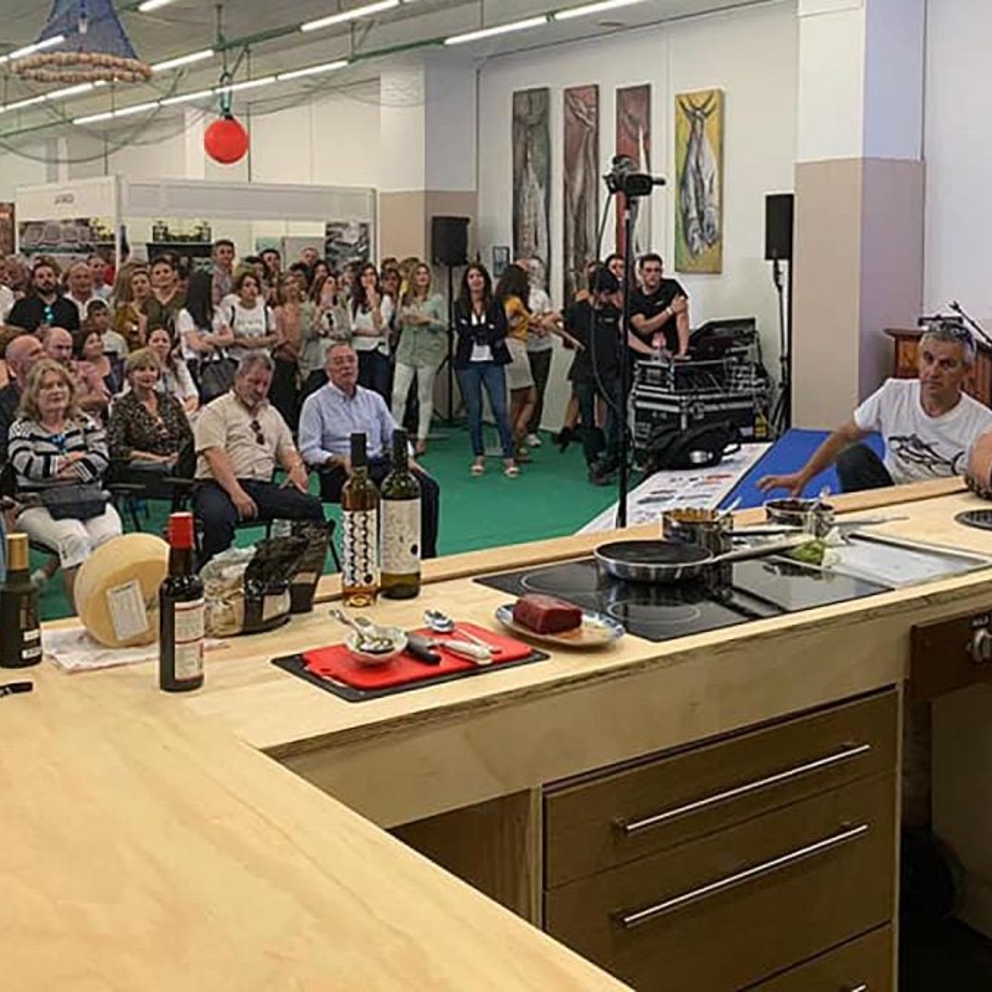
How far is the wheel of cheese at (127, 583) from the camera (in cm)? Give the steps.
Edges: (124, 534), (124, 647)
True size ~ 16.8 cm
Size in pixels = 647 - 534 = 113 px
Focal length ~ 1450 px
Depth = focal length * true size / size in pixels = 1450 * 16.8 / 113 = 215.6 cm
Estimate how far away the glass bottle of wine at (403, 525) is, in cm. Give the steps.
Edges: (401, 431), (400, 600)
True size ~ 28.5 cm
Size in pixels = sqrt((401 - 400)**2 + (600 - 431)**2) = 169 px
Depth = focal length * true size / size in pixels = 1450 * 28.5 / 169 = 244.5 cm
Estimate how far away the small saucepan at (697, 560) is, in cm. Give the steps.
Edges: (594, 548), (801, 546)
True size ~ 36.9 cm
Size in pixels = sqrt((801 - 594)**2 + (548 - 546)**2) = 207 px
Depth = focal length * true size / size in pixels = 1450 * 36.9 / 207 = 258.5 cm
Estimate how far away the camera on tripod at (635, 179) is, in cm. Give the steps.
Edges: (613, 157), (662, 187)
True size ~ 18.2 cm
Size in pixels = sqrt((662 - 613)**2 + (187 - 157)**2) = 57 px
Depth = focal length * true size / size in pixels = 1450 * 18.2 / 57 = 463.0 cm
